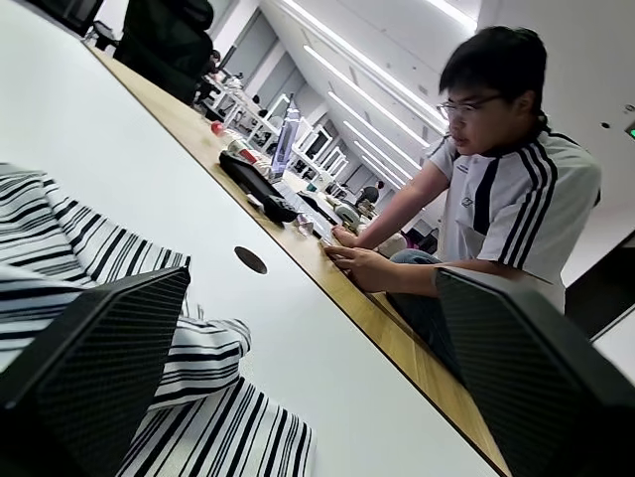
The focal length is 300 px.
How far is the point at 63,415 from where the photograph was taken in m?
0.05

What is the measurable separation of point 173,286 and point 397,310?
2.224 feet

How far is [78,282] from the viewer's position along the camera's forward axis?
17.3 centimetres

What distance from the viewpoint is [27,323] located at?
0.432 ft

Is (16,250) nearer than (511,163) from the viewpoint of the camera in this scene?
Yes

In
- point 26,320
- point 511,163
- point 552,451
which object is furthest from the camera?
point 511,163

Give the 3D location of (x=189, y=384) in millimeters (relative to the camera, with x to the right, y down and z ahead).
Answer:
(-64, 64, 154)

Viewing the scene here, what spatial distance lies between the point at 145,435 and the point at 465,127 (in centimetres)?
78.1

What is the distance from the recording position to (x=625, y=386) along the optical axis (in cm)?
4.7

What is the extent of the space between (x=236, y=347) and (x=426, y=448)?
0.792 ft

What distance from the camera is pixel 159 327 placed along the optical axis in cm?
8.6

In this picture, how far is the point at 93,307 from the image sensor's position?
63 millimetres

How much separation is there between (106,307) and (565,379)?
8.8 centimetres

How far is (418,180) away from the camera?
0.89 metres

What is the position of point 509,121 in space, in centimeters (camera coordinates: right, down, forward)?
(41.8, -29.2, 64.9)

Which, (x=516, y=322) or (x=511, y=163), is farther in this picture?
(x=511, y=163)

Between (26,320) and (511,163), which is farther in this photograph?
(511,163)

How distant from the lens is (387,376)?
37.6 centimetres

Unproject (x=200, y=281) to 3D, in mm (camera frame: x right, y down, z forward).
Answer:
(-99, 21, 260)

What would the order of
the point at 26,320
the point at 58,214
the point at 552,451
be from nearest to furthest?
the point at 552,451, the point at 26,320, the point at 58,214

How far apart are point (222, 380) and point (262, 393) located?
0.139ft

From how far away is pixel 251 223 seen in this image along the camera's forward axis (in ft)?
1.55

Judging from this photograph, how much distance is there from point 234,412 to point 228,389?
15 millimetres
